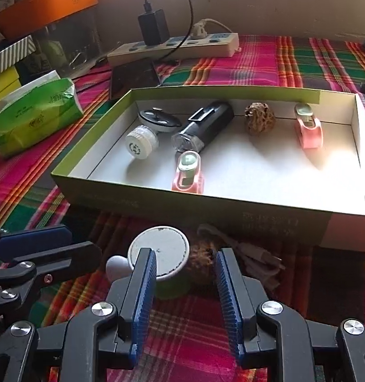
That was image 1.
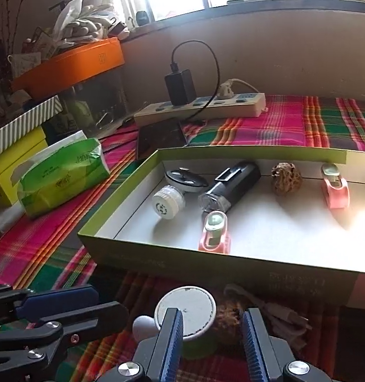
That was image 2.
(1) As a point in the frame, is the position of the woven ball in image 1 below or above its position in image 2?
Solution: above
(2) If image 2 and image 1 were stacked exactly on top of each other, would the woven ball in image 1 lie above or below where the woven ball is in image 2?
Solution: above
